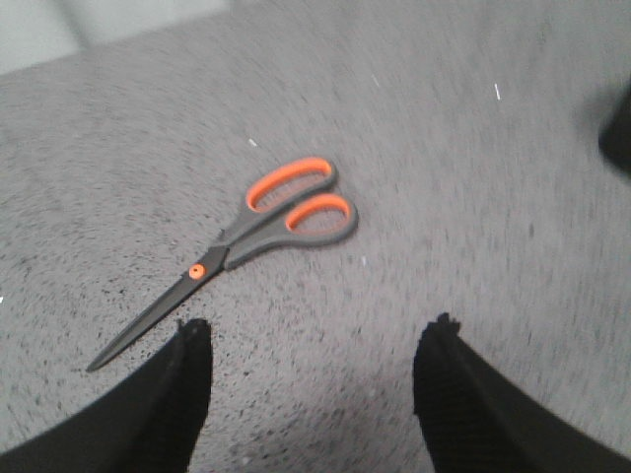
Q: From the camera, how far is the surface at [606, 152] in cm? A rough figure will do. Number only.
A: 34
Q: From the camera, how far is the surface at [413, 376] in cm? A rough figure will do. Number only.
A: 12
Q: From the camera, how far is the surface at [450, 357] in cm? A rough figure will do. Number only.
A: 9
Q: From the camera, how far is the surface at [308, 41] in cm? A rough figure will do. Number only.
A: 45
